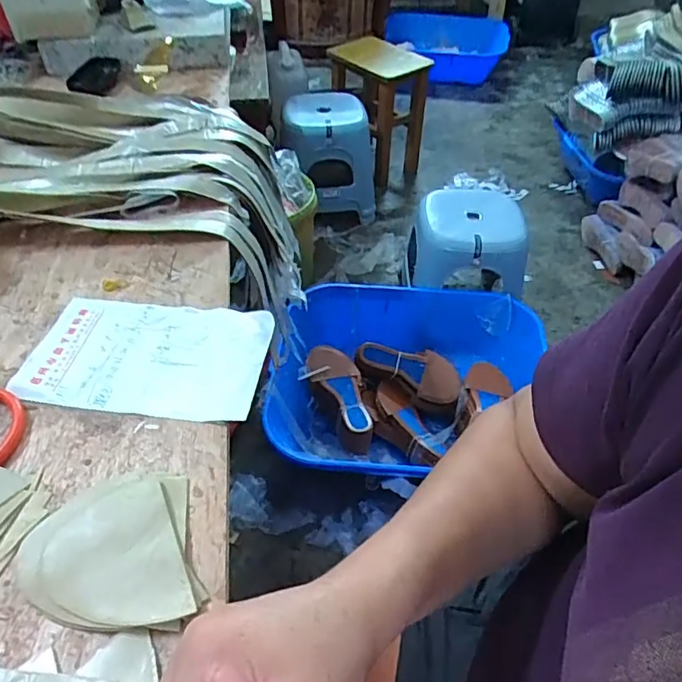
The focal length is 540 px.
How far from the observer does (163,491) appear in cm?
39.0

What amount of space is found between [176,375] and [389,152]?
177.6 cm

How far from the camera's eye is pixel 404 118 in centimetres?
186.5

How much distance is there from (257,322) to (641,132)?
1.476 metres

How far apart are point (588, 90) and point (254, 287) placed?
4.278 feet

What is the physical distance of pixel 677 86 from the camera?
145.8 centimetres

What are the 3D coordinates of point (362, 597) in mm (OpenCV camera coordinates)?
(10, 115, 244)

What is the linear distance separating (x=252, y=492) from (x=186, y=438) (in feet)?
2.478

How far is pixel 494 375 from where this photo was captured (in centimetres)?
121.8

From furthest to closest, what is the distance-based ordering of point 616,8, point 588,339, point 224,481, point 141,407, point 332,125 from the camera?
point 616,8 → point 332,125 → point 141,407 → point 224,481 → point 588,339

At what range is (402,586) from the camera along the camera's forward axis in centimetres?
25.7

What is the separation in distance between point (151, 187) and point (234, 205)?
0.098m

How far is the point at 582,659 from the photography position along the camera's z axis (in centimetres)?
21.3

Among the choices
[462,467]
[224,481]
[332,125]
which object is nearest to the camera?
[462,467]

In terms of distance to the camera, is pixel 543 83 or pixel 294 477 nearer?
pixel 294 477

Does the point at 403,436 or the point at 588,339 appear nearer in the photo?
the point at 588,339

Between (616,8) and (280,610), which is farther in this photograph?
(616,8)

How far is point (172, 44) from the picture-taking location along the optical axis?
0.935m

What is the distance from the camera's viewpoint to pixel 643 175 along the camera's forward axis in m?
1.451

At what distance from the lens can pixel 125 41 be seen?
0.928 meters

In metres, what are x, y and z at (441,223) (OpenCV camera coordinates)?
(0.244, -0.285, 1.321)

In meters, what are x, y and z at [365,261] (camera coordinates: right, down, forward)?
(0.076, -0.246, 1.693)

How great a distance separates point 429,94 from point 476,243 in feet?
4.748
